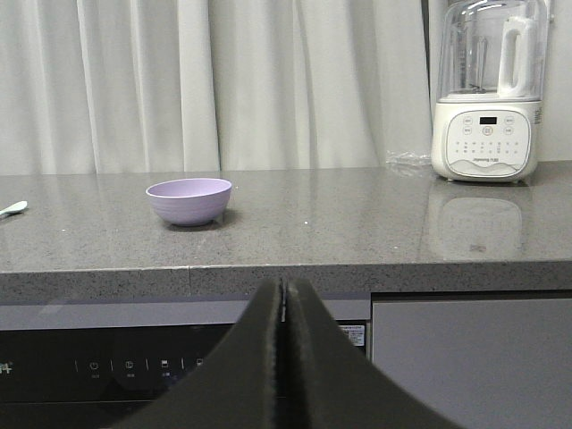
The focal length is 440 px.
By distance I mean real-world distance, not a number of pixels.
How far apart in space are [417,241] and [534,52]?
1.668ft

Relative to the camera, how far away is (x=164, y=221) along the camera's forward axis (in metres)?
0.731

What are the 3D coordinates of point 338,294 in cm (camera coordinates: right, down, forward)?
(6.7, 12.0, 56.8)

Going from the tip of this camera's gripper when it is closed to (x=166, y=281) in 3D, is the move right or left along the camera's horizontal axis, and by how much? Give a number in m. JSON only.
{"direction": "left", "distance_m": 0.146}

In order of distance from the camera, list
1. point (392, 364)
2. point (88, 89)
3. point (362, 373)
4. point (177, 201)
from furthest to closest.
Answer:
point (88, 89) → point (177, 201) → point (392, 364) → point (362, 373)

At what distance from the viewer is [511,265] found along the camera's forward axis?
54.0cm

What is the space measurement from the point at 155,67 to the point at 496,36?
30.33 inches

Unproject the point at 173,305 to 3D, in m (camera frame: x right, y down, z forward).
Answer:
(-0.143, 0.134, 0.571)

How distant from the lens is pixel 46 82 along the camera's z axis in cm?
110.6

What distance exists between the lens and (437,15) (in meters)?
1.050

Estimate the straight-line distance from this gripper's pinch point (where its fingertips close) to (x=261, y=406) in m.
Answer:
0.056

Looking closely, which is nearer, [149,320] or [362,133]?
[149,320]

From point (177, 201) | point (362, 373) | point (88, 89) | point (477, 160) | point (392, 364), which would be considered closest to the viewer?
point (362, 373)

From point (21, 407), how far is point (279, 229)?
431 mm

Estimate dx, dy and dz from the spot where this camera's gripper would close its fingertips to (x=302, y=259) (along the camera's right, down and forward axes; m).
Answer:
(0.021, 0.044, 0.440)

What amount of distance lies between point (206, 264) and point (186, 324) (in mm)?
79

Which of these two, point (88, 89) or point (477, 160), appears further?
point (88, 89)

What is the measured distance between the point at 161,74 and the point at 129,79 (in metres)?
0.088

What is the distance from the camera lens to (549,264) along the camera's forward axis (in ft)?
1.771

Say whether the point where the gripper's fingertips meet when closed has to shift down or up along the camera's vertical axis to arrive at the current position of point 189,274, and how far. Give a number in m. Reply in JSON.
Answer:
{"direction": "down", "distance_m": 0.061}

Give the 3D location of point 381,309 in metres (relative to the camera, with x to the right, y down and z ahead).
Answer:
(0.122, 0.140, 0.574)

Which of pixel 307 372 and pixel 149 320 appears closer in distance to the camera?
pixel 307 372

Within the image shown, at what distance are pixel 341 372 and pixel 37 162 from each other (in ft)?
4.267

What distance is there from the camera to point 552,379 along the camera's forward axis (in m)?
0.595

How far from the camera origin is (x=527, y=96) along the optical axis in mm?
864

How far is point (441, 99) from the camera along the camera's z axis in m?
0.946

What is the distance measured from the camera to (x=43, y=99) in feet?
3.740
